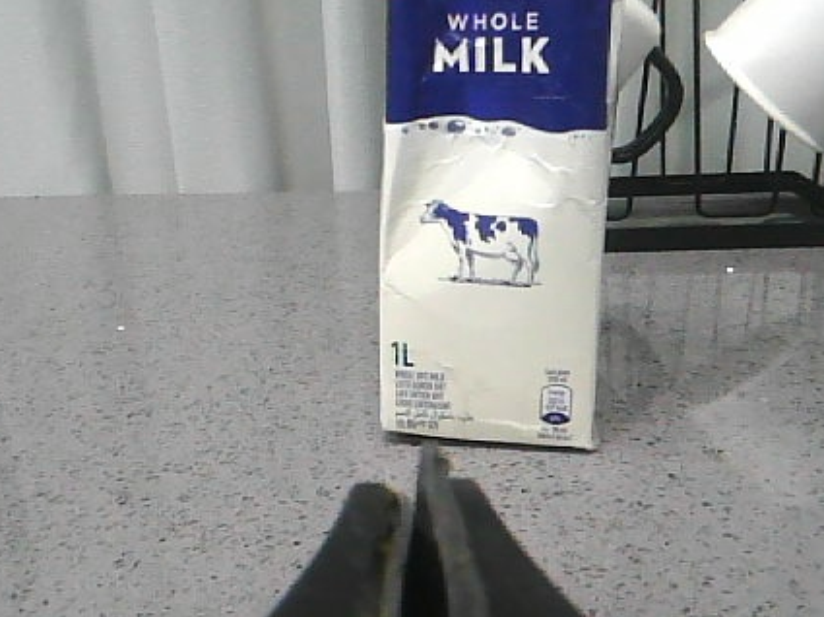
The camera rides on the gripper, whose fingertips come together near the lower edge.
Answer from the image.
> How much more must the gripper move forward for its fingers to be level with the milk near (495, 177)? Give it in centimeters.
19.8
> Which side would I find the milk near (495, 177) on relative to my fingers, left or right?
right
